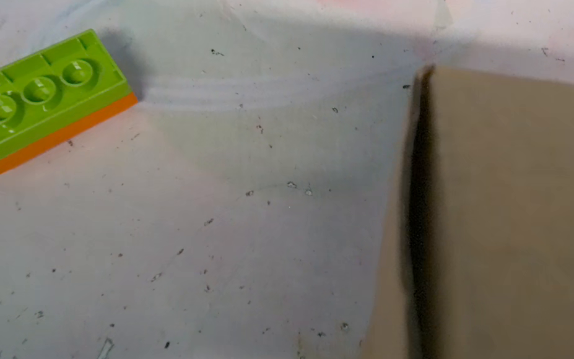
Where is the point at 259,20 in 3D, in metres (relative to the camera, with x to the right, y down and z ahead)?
(-0.015, -0.090, 0.257)

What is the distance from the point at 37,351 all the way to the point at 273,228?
10.4 cm

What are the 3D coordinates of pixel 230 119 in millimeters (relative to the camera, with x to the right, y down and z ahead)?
(-28, -30, 236)

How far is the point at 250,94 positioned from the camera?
0.789 ft

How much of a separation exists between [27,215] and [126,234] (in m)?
0.042

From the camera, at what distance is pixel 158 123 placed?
0.768ft

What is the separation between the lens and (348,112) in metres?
0.238

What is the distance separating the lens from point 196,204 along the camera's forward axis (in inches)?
8.68

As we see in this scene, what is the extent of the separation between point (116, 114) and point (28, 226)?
5.9cm

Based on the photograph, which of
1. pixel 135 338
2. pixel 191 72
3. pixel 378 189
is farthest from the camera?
pixel 191 72

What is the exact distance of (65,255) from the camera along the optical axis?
8.38 inches

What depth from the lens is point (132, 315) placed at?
205mm

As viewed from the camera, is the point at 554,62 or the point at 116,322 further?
the point at 554,62

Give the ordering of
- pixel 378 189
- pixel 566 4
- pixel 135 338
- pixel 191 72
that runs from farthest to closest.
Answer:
1. pixel 566 4
2. pixel 191 72
3. pixel 378 189
4. pixel 135 338

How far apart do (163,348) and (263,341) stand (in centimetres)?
4.2

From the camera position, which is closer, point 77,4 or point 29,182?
point 29,182

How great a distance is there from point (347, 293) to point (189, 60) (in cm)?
14.6

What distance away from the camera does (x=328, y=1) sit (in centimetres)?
26.3

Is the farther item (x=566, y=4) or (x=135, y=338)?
(x=566, y=4)

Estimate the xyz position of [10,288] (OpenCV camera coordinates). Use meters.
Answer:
(-0.113, 0.042, 0.209)

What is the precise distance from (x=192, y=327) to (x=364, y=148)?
117mm

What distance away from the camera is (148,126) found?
23.3 centimetres

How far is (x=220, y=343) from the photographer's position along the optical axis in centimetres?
20.0
